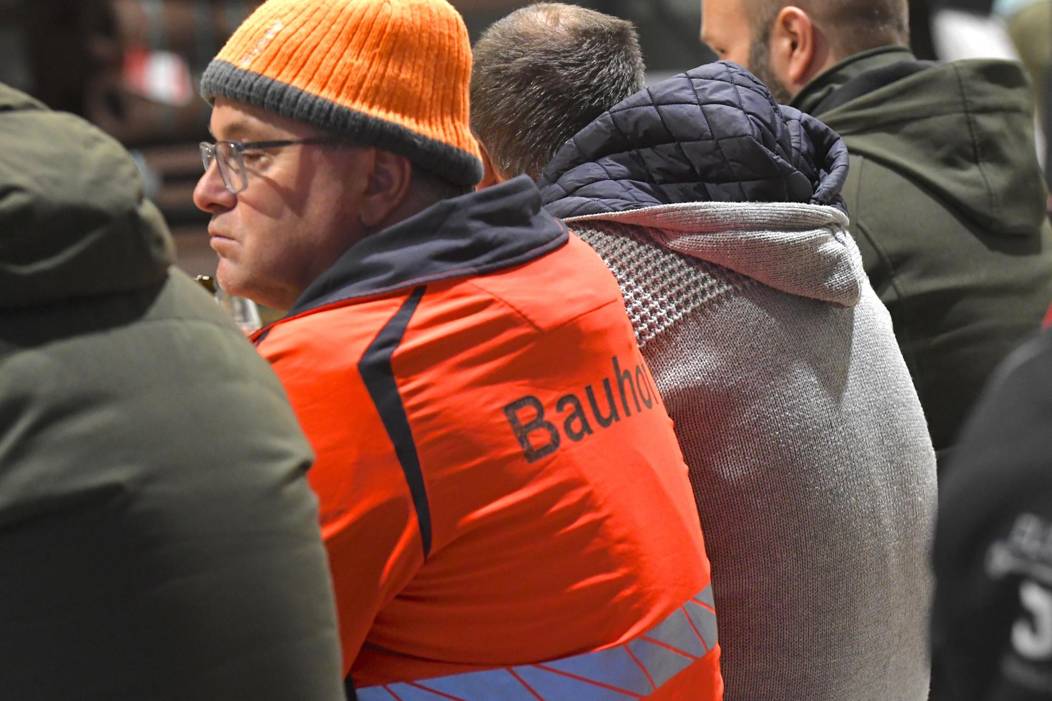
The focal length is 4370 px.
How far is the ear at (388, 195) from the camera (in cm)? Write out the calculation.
Edge pixels: (392, 154), (371, 231)
Physical span ≈ 6.6 cm
Span in the image = √((392 - 371)² + (231 - 154)²) = 80 px
Depth = focal length × physical span / span in the image = 4370 × 6.6 / 80 = 360.5 cm
